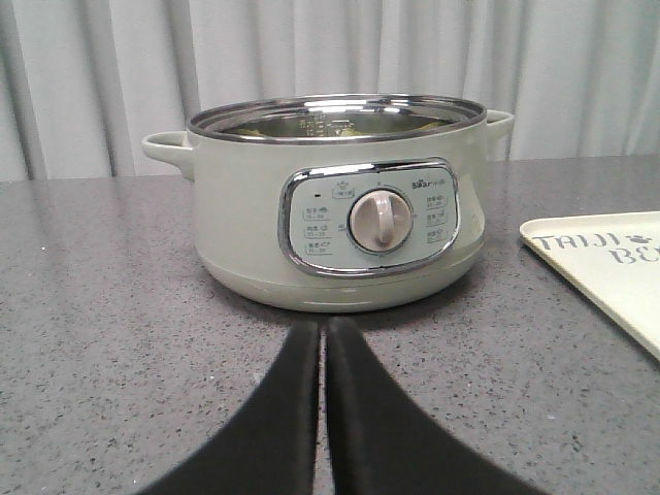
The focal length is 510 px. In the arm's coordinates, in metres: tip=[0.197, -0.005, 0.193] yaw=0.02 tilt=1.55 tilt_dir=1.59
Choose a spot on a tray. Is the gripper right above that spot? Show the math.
Tray: at (605, 253)
Where the gripper would land: below the image
Offset right in the image ~ 0.252 m
Offset up in the image ~ 0.297 m
Image right, in the arm's axes = (cos(yaw), sin(yaw)) = (cos(0.02), sin(0.02)) = (1.000, 0.020)
Image up, in the arm's axes = (-sin(yaw), cos(yaw)) = (-0.020, 1.000)
Move = offset right * image right + offset up * image up = 0.252 * (1.000, 0.020) + 0.297 * (-0.020, 1.000) = (0.246, 0.302) m
Target = tip + move = (0.197, -0.005) + (0.246, 0.302) = (0.443, 0.297) m
Distance to move = sqrt(0.246**2 + 0.302**2) = 0.390 m
Lined up (within 0.02 m)? 0.390 >= 0.02, so no
